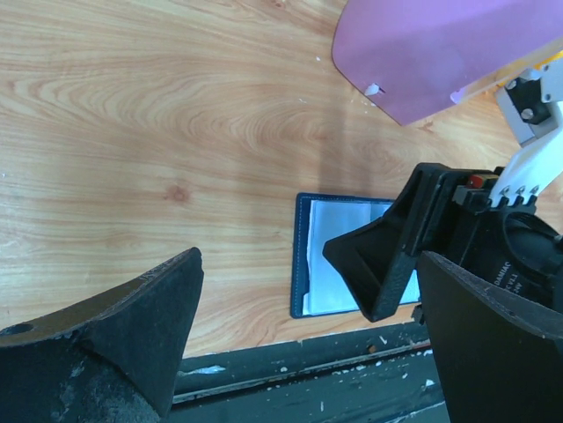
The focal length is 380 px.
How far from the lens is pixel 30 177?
0.23 meters

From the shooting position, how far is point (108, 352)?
0.274 ft

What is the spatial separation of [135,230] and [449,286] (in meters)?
0.20

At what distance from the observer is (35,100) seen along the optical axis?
8.94 inches

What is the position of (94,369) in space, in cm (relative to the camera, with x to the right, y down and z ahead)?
(-3.7, 3.2, 7.8)

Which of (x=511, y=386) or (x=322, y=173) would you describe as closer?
(x=511, y=386)

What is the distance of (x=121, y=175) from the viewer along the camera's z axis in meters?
0.25

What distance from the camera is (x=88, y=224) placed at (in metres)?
0.24

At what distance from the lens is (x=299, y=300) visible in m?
0.31

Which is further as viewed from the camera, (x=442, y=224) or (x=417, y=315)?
(x=417, y=315)

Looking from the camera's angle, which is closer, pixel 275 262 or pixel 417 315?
pixel 417 315

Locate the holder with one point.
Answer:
(339, 286)

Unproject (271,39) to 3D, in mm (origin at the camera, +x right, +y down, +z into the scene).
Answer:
(-7, -133, 296)

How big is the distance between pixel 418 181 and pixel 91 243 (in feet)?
0.65

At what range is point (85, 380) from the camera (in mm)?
76

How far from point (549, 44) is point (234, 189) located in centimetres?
23.2

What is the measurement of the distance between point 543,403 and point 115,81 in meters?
0.26

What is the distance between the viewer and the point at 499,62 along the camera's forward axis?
0.25 metres
